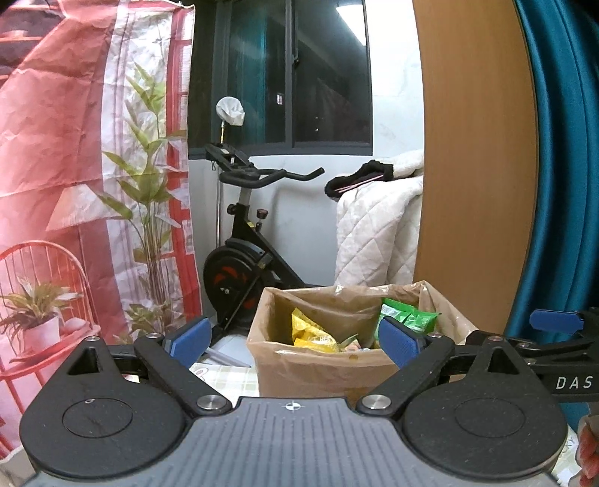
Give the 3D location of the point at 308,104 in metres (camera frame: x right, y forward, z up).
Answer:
(0.068, 1.452, 0.866)

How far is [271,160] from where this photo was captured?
1497 millimetres

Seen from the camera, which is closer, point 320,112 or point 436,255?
point 436,255

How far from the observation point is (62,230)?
0.62 metres

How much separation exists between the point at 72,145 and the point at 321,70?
133.7 centimetres

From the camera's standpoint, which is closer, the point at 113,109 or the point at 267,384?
the point at 267,384

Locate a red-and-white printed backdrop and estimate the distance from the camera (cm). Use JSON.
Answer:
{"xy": [74, 168], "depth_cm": 61.5}

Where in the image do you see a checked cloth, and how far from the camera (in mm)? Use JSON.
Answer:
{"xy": [228, 380], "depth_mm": 553}

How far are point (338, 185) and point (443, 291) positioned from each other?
60.3 centimetres

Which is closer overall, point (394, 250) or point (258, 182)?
point (394, 250)

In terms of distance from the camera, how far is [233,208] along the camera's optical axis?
132.9 centimetres

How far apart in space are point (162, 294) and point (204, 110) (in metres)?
1.26

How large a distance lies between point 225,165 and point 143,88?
1.678 feet

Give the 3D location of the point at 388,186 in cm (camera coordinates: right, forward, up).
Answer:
(30.1, 87.2, 22.4)

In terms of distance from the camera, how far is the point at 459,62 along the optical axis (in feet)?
1.60

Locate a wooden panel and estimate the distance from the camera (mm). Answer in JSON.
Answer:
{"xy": [476, 150], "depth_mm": 542}

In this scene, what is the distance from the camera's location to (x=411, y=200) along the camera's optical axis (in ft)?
2.75

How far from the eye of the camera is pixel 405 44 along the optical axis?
98.0 centimetres

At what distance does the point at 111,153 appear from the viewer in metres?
0.73

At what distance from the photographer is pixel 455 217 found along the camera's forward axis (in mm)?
613

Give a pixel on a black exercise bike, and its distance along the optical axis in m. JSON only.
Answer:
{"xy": [242, 254], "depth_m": 1.325}

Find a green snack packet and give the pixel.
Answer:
[407,316]

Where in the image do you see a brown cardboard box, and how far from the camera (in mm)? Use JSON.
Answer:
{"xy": [322, 368], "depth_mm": 299}
